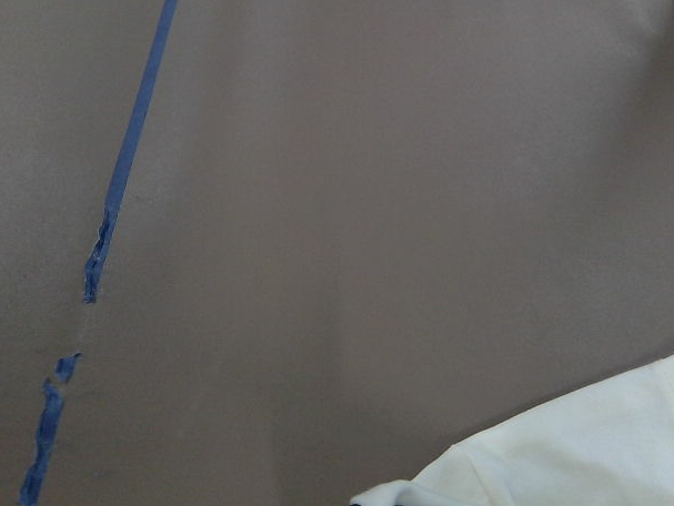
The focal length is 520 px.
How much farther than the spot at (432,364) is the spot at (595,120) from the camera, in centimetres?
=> 6.3
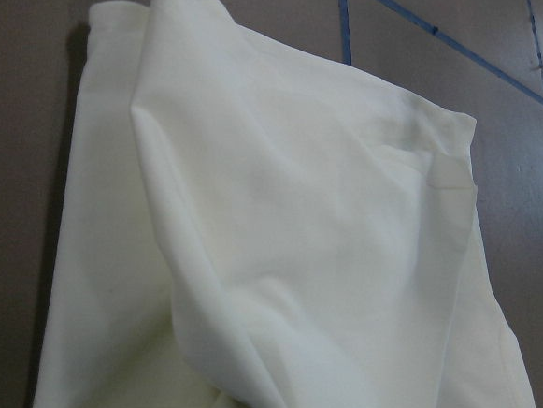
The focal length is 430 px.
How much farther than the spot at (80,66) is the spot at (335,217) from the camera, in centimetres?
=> 5.1
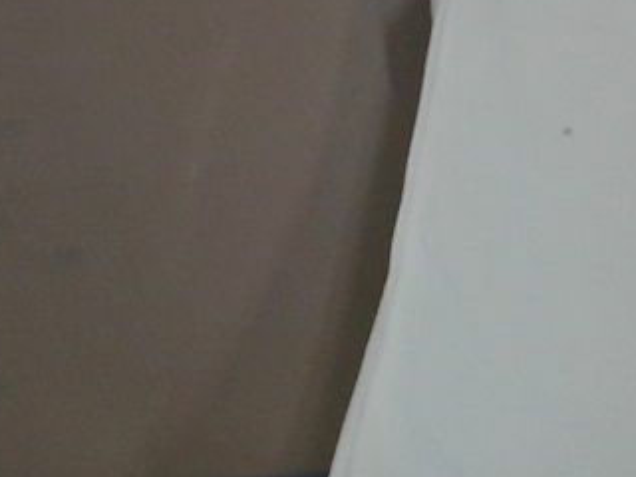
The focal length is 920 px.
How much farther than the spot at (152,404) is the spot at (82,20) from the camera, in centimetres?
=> 4.2
